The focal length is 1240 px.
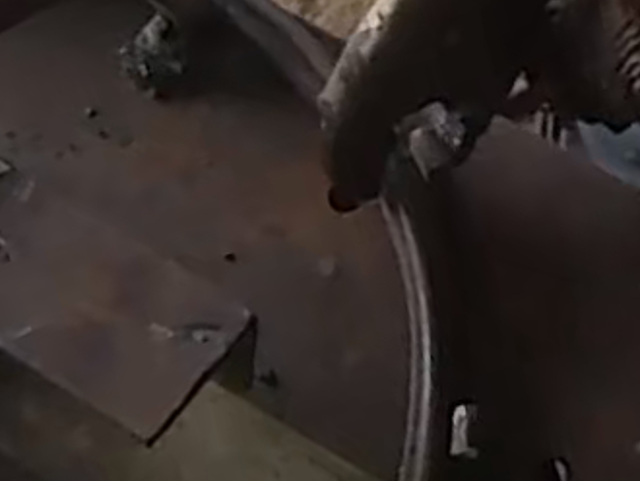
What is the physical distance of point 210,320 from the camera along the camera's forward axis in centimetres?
18.3

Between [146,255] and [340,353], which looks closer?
[146,255]

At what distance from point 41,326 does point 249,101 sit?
0.423 feet

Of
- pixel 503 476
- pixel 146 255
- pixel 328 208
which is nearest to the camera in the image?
pixel 146 255

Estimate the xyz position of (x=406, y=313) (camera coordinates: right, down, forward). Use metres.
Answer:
(0.019, 0.016, 0.278)

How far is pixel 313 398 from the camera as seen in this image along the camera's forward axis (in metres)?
0.28

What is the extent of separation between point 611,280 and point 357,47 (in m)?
0.09

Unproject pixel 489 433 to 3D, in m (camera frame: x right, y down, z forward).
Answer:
(0.036, 0.041, 0.265)

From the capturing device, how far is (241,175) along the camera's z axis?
293 mm

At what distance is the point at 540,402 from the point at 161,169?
0.10 meters

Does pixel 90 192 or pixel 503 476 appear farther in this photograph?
pixel 90 192

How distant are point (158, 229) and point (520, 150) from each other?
0.09 metres

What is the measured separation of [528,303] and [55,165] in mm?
115

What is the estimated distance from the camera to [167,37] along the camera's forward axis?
0.952 feet

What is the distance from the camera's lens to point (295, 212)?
0.29m

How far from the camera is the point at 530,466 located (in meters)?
0.27

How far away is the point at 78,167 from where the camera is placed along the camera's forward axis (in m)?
0.29

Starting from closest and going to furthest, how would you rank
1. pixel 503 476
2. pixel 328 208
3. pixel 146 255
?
pixel 146 255, pixel 503 476, pixel 328 208

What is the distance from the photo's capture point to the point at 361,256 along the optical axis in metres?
0.28

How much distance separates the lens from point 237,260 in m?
0.29

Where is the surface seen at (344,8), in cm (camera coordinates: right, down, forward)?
(2.4, -23.2, 124.1)

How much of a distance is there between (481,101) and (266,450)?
87 millimetres

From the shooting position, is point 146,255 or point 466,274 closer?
point 146,255
